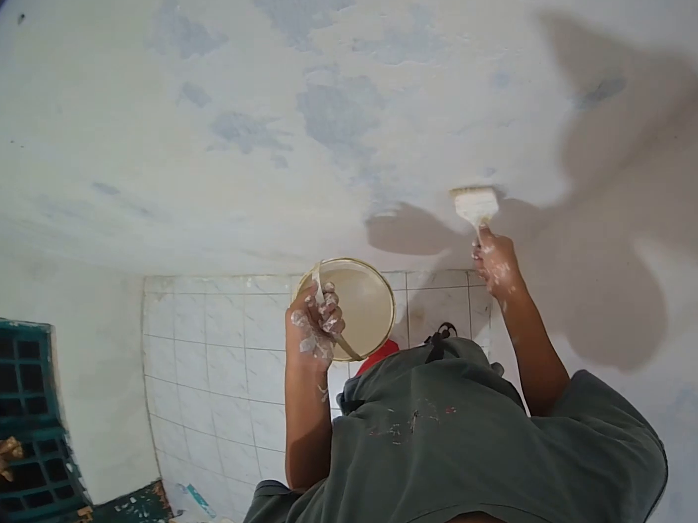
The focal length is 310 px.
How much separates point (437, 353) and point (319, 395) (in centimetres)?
20.9

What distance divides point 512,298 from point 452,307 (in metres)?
1.07

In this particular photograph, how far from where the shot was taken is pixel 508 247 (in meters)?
0.41

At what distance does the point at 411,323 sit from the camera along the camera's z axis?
4.770ft

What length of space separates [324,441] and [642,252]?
1.844ft

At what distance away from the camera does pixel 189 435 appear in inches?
63.84

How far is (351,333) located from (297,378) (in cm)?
37.1

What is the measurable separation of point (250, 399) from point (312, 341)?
1.52 m

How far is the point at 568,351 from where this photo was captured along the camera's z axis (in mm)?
508

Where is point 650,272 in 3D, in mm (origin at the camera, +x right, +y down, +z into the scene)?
(456, 20, 295)

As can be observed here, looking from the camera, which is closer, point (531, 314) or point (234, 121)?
point (234, 121)

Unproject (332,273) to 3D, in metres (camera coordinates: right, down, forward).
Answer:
(-0.036, 0.027, 0.683)

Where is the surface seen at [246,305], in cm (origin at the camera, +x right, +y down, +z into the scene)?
(-59.5, 25.1, 168.6)

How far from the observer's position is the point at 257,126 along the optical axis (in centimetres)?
34.2

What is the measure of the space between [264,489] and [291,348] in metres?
0.19

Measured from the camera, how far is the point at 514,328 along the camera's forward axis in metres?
0.39

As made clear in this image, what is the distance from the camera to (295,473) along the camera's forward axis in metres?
0.34

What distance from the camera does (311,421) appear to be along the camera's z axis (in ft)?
1.19

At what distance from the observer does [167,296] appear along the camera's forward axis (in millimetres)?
1878
